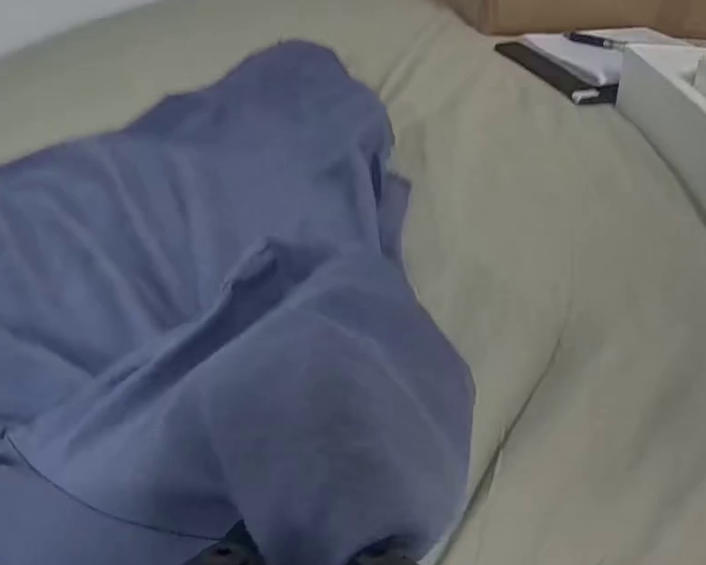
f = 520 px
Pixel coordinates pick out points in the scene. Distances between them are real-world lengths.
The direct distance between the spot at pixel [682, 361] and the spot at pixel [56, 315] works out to 37.9 cm.
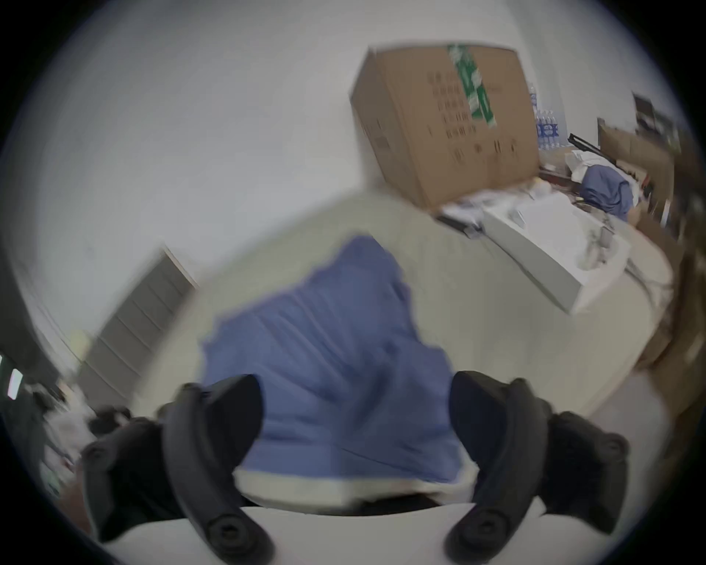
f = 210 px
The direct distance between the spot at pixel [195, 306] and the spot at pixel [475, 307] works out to 124.5 cm.
